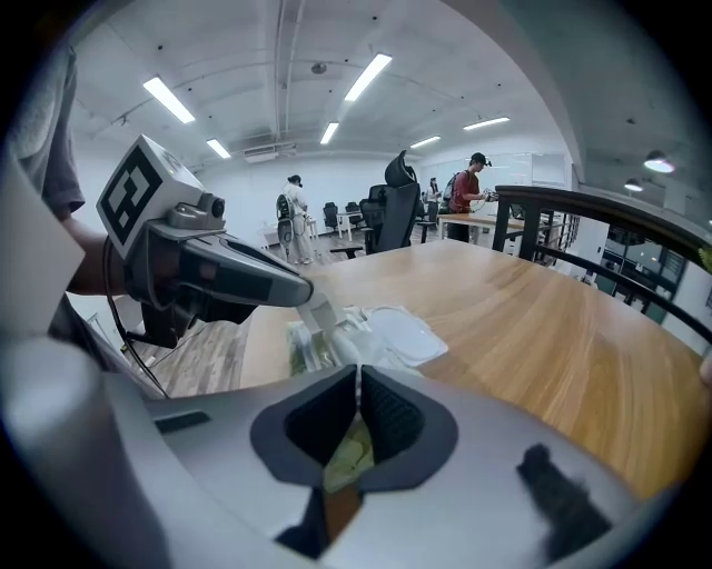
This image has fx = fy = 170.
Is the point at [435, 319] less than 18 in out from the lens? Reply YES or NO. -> YES
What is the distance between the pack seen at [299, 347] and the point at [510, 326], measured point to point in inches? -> roughly 11.9 in
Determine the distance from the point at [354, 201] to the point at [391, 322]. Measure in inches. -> The distance is about 231.8 in.
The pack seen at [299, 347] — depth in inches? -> Its depth is about 5.6 in.
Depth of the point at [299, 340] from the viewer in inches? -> The camera is 5.9 in from the point at [299, 340].
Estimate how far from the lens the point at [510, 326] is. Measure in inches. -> 8.4 in, roughly.
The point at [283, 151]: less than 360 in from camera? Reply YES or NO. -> YES
